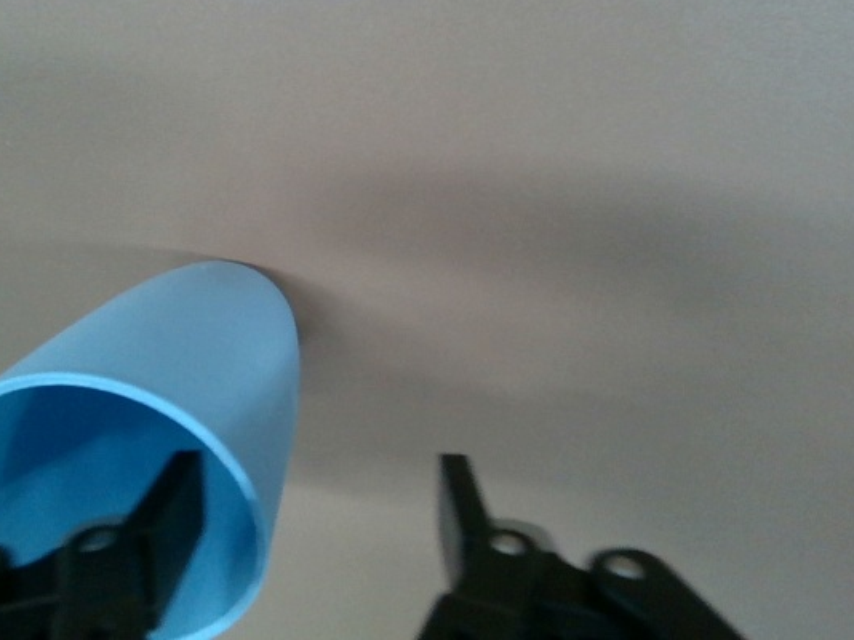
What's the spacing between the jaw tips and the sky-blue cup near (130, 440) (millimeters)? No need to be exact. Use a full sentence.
The sky-blue cup near (130, 440) lies roughly 71 mm from the fingertips.
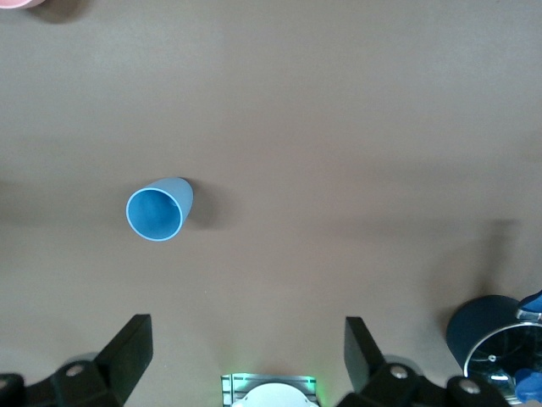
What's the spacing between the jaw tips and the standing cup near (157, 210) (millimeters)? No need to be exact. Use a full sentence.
The standing cup near (157, 210) lies roughly 391 mm from the fingertips.
